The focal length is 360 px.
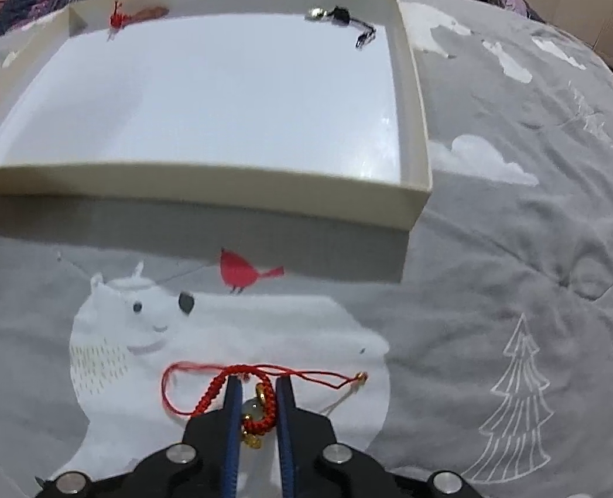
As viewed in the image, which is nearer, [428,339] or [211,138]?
[428,339]

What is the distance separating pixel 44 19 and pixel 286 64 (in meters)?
0.39

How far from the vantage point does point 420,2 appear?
0.30m

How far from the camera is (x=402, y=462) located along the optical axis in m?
0.13

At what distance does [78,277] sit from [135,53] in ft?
0.67

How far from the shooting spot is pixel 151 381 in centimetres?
13.6

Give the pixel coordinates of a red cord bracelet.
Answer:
[270, 409]

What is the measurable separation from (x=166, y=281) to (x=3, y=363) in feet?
0.35

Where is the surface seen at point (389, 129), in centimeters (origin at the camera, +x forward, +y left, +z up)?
(20.6, -5.1, 7.3)

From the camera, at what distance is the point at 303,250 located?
16.8 centimetres

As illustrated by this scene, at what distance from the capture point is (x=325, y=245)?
16.9 cm

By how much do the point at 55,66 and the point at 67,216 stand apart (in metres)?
0.20

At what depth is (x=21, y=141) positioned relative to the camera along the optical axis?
0.676 ft

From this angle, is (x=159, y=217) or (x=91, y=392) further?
(x=159, y=217)

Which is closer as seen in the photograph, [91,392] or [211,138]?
[91,392]

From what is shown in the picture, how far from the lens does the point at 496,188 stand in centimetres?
19.2

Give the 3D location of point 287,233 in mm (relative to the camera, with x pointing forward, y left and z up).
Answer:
(172, 9, 8)

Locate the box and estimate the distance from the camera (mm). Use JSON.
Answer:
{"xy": [197, 182], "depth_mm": 158}

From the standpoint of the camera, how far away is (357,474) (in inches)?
2.46
